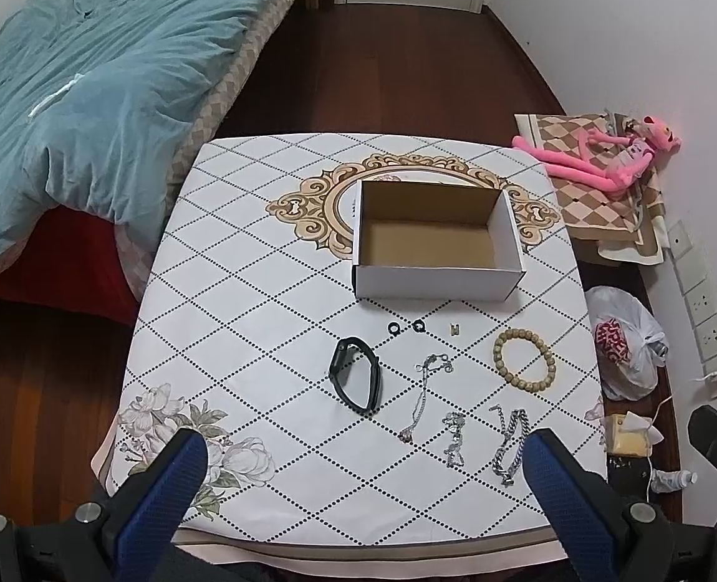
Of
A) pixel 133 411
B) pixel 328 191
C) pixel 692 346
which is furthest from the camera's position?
pixel 692 346

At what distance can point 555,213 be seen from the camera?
50.8cm

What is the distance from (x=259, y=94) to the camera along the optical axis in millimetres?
1393

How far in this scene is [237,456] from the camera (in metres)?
0.351

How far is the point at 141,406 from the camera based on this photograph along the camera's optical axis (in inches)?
14.58

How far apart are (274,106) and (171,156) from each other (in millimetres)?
973

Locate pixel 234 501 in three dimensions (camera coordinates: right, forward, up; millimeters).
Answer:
(-126, 327, -209)

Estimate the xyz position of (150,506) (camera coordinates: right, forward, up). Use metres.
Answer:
(-0.050, 0.070, -0.050)

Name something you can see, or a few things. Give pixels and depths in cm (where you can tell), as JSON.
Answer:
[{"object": "patterned tablecloth", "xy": [248, 332], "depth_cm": 41.7}, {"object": "heavy silver chain bracelet", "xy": [509, 445]}, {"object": "blue quilt", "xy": [67, 102], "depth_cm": 39.7}, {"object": "wooden bead bracelet", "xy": [523, 361]}, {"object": "tiny clasp", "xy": [456, 328], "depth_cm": 41.7}, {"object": "short silver chain", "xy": [452, 451]}]

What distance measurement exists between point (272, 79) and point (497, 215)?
4.627 feet

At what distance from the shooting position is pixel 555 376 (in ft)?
1.287

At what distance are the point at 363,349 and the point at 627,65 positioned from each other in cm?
120.0

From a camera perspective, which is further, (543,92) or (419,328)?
(543,92)

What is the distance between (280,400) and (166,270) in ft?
0.770

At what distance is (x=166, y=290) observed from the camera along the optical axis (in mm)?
442

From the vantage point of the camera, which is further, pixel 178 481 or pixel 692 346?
pixel 692 346

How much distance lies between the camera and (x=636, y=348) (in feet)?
2.241

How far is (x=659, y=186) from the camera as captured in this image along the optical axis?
77.0cm
